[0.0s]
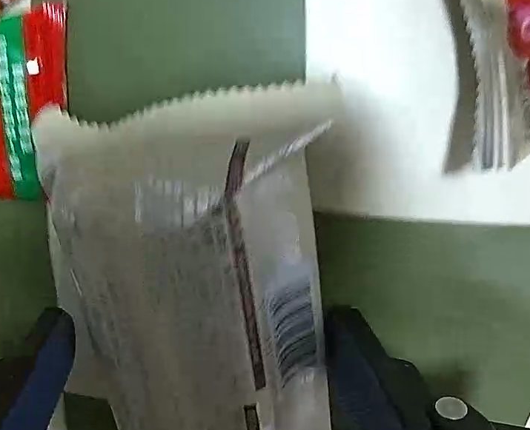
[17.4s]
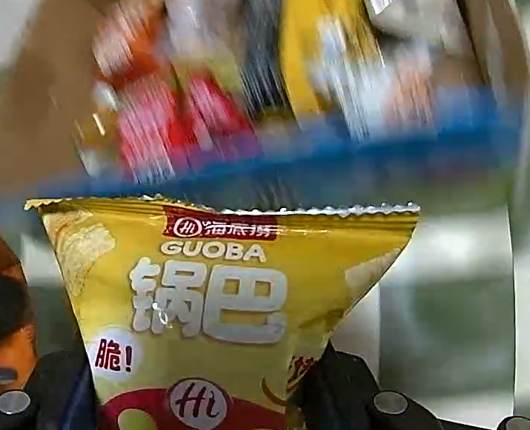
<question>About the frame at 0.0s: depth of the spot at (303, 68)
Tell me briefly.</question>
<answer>Its depth is about 9.8 centimeters.</answer>
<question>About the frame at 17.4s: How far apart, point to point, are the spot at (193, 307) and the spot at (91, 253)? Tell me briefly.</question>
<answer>Around 2.5 centimeters, point to point.</answer>
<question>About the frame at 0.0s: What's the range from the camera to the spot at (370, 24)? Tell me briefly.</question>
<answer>It's 9.5 centimeters away.</answer>
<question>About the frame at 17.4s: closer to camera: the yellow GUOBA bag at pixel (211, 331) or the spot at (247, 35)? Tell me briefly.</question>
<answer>That's the yellow GUOBA bag at pixel (211, 331).</answer>
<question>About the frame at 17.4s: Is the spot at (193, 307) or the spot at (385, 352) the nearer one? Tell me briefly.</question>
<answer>That would be the spot at (193, 307).</answer>
